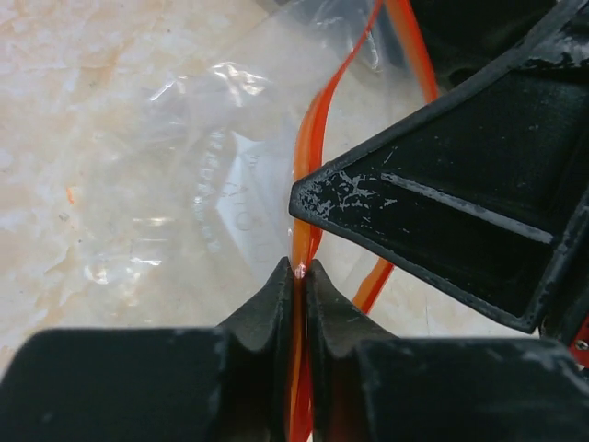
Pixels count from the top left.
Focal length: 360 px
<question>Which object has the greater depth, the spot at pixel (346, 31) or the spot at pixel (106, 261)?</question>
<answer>the spot at pixel (346, 31)</answer>
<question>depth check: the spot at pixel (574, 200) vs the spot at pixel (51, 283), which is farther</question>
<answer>the spot at pixel (51, 283)</answer>
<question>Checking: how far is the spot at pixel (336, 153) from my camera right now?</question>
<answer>32.3 cm</answer>
